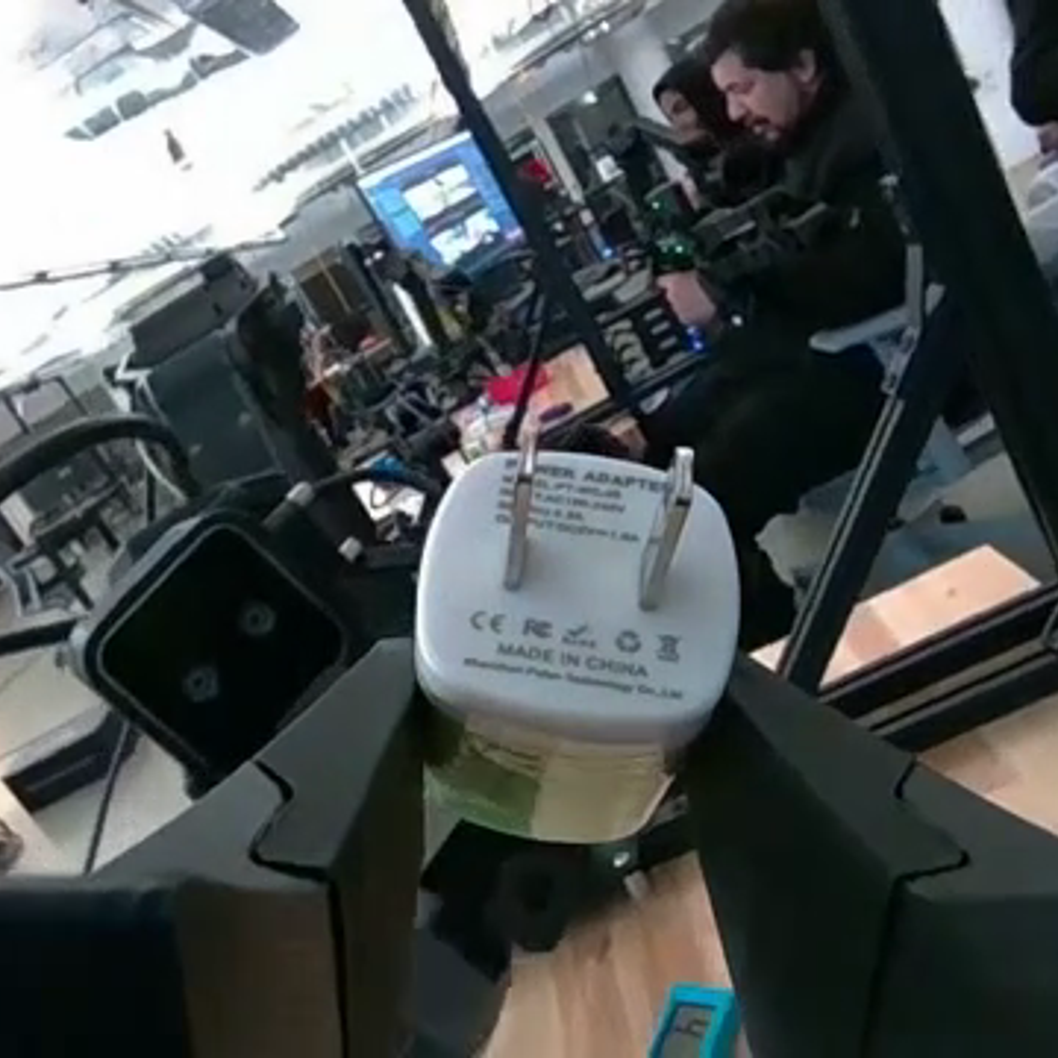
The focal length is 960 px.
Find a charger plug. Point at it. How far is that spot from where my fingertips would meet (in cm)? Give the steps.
Where the fingertips would meet: pixel (558, 702), depth ≈ 11.0 cm
Charger plug: pixel (574, 603), depth ≈ 8.9 cm
Ahead = object depth − fingertip depth = 8.9 − 11.0 = -2.1 cm
Right of the fingertips ≈ 0.0 cm
Down from the fingertips ≈ -1.3 cm
Total distance = √(ahead² + right² + down²) = √((-2.1)² + 0.0² + (-1.3)²) = 2.5 cm
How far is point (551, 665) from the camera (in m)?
0.086
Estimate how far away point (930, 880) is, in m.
0.059
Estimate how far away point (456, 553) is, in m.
0.090
